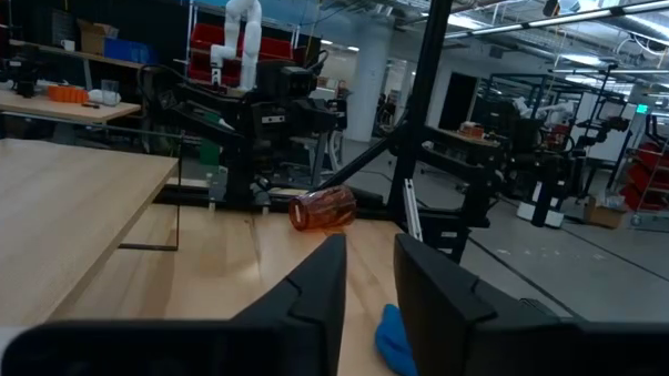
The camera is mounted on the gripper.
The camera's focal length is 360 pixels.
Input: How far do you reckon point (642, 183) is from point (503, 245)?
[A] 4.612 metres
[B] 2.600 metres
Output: [B] 2.600 metres
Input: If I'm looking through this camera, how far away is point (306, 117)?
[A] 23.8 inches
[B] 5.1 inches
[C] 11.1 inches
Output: [A] 23.8 inches
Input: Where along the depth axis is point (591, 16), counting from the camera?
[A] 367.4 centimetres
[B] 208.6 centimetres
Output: [A] 367.4 centimetres
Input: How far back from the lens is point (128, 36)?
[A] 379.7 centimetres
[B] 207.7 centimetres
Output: [A] 379.7 centimetres
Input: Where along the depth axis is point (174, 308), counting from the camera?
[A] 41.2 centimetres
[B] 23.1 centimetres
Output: [A] 41.2 centimetres
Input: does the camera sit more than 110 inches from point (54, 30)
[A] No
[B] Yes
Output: [B] Yes
